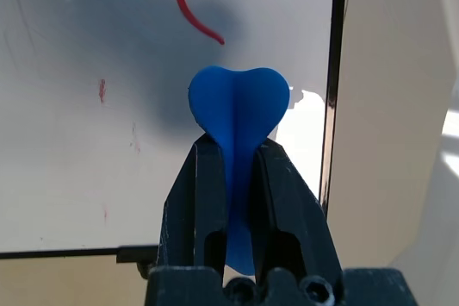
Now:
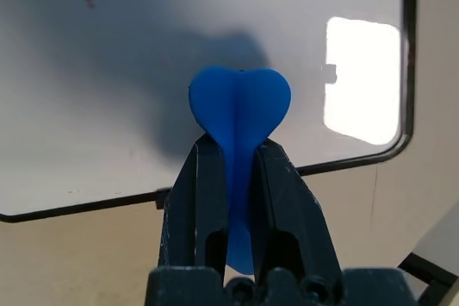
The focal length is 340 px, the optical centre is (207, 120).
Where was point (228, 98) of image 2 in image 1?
moved
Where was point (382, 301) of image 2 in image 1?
on the gripper
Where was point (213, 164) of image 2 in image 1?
on the gripper
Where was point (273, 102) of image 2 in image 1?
on the gripper
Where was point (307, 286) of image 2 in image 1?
on the gripper
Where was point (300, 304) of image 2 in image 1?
on the gripper
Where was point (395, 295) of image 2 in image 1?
on the gripper
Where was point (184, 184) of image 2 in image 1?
on the gripper
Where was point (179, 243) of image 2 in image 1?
on the gripper
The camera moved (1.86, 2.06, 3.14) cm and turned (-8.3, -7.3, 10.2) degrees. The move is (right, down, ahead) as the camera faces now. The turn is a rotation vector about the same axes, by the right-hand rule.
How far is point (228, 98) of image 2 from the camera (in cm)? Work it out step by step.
Same point in image 1: it moved, so can't triangulate
Estimated depth ≈ 10.7 cm
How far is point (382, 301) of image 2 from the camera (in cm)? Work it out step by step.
Same point in image 1: it moves with the camera, so can't triangulate
Estimated depth ≈ 5.9 cm
